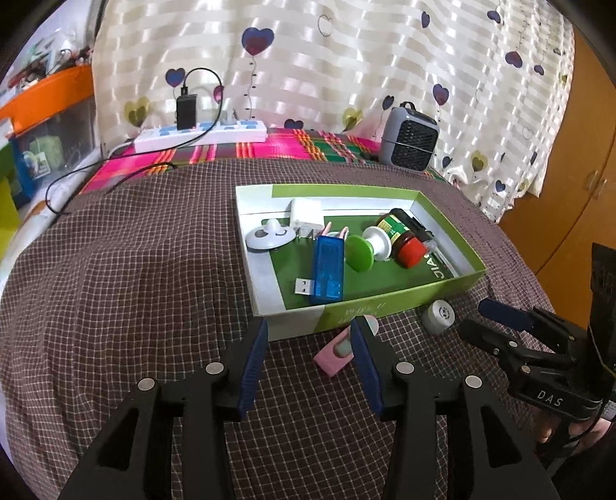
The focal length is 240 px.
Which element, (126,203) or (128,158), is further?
(128,158)

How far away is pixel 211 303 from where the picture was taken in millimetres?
161

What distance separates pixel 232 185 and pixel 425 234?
236mm

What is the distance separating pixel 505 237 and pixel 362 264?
397 mm

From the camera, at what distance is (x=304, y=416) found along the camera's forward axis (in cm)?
12.3

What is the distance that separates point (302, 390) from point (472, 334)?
0.420 feet

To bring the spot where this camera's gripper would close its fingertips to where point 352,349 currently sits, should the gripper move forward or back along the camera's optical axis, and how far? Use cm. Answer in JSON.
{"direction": "back", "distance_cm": 2.4}

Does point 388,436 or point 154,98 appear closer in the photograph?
point 388,436

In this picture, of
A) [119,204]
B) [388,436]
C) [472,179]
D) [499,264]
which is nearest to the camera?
[388,436]

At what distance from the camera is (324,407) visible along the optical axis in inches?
5.08

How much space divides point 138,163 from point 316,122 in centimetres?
39.6

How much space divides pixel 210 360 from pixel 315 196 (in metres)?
0.192

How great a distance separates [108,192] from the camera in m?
0.186

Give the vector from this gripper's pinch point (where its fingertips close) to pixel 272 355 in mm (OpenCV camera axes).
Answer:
(-23, 28, 17)

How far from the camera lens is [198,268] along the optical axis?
0.591ft

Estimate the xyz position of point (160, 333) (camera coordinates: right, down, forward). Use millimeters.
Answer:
(-103, 51, 138)

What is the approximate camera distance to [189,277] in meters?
0.173

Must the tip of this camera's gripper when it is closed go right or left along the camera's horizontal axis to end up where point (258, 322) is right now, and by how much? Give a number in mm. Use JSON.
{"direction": "left", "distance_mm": 22}

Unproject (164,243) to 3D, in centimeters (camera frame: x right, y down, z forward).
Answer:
(-13.2, -1.7, 19.1)

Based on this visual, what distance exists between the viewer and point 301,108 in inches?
17.81

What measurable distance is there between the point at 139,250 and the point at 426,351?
0.265m

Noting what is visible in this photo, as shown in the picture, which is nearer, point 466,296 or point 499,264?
point 466,296

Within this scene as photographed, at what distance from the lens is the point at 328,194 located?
25.4 centimetres

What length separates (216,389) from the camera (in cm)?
6.6

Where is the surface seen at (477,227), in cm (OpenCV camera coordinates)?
(31.3, -6.3, 35.2)

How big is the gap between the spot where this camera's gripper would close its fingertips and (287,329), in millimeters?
19

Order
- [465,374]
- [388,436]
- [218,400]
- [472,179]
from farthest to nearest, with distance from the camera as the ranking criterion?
[472,179] > [465,374] > [388,436] > [218,400]
